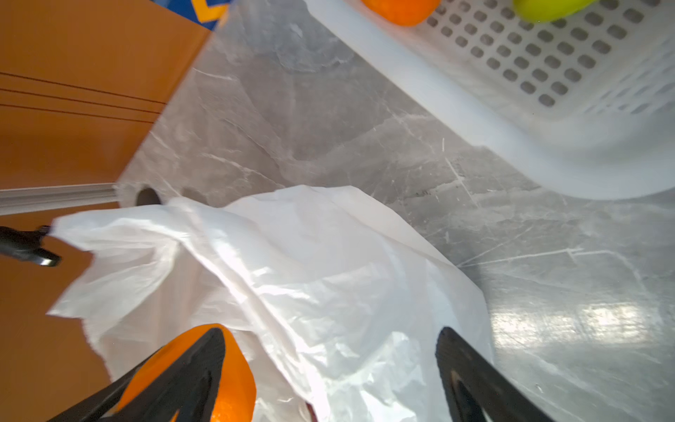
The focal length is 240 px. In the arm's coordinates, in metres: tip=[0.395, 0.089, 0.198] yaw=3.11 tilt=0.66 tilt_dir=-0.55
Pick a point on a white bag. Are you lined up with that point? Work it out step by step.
White bag: at (334, 293)
Spot straight below the gripper: (426, 232)
Offset right in the picture ≈ -0.022 m
Offset up in the picture ≈ -0.006 m
Picture right, in the arm's axes = (cos(yaw), sin(yaw)) = (cos(3.11), sin(3.11)) = (-1.000, 0.032)
Picture up, in the arm's axes = (-sin(yaw), cos(yaw)) = (-0.032, -1.000)
Move = offset right · picture right + offset up · picture up = -0.022 · (-1.000, 0.032) + (-0.006) · (-0.032, -1.000) = (0.022, 0.005) m
New position = tip + move = (0.395, 0.089) + (0.022, 0.005) = (0.417, 0.094) m
Distance to move = √(0.022² + 0.005²) = 0.023 m
Lined up (within 0.02 m)? 0.023 ≥ 0.02, so no
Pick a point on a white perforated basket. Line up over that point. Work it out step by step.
White perforated basket: at (559, 93)
Spot straight below the gripper: (426, 232)
Offset right in the picture ≈ 0.087 m
Offset up in the picture ≈ 0.114 m
Picture right, in the arm's axes = (cos(yaw), sin(yaw)) = (cos(3.11), sin(3.11)) = (-1.000, 0.032)
Picture up, in the arm's axes = (-sin(yaw), cos(yaw)) = (-0.032, -1.000)
Move = offset right · picture right + offset up · picture up = 0.087 · (-1.000, 0.032) + 0.114 · (-0.032, -1.000) = (-0.091, -0.111) m
New position = tip + move = (0.395, 0.089) + (-0.091, -0.111) = (0.304, -0.022) m
Distance to move = √((-0.091)² + (-0.111)²) = 0.144 m
Lined up before moving (within 0.02 m)? 0.144 ≥ 0.02, so no
